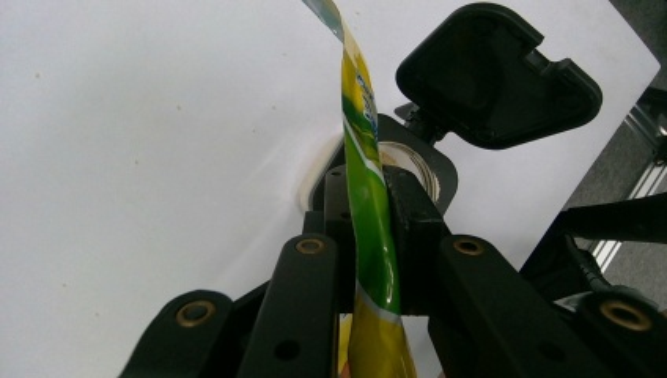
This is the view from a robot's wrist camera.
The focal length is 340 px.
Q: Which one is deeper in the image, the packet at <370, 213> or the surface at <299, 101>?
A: surface at <299, 101>
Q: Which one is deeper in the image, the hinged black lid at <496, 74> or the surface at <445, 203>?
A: surface at <445, 203>
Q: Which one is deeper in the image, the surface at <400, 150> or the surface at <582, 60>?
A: surface at <582, 60>
